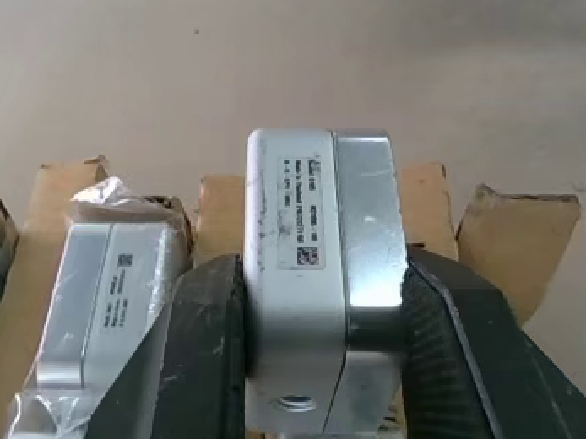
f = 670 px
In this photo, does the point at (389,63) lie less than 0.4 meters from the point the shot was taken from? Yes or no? yes
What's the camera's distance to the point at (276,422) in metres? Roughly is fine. 0.11
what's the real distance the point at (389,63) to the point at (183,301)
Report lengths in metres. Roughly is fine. 0.19
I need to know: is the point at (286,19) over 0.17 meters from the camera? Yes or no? yes
